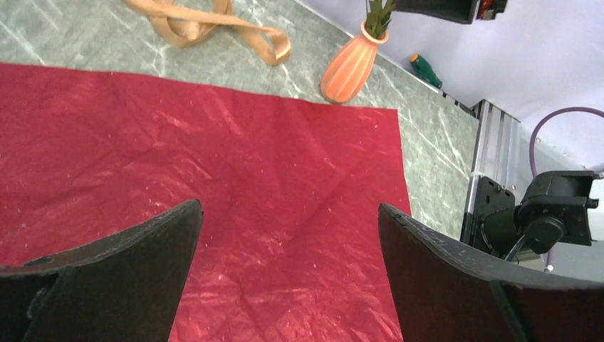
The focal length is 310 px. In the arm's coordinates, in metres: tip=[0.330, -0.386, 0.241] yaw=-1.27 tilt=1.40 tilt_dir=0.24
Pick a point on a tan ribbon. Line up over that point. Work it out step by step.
Tan ribbon: pixel (185, 25)
Where the gripper would land: (234, 280)
Offset right in the picture ≈ -0.110 m
Offset up in the picture ≈ 0.331 m
Picture right, in the arm's axes = (cos(yaw), sin(yaw)) = (cos(-1.27), sin(-1.27)) = (0.296, -0.955)
Picture up, in the arm's axes = (-sin(yaw), cos(yaw)) = (0.955, 0.296)
Move = offset right · picture right + offset up · picture up = -0.110 · (0.296, -0.955) + 0.331 · (0.955, 0.296) = (0.284, 0.203) m
Target = tip + move = (0.330, -0.386) + (0.284, 0.203) = (0.614, -0.183) m
Distance to move = √(0.284² + 0.203²) = 0.349 m
Lined up to begin with (within 0.02 m)? 0.349 ≥ 0.02, so no
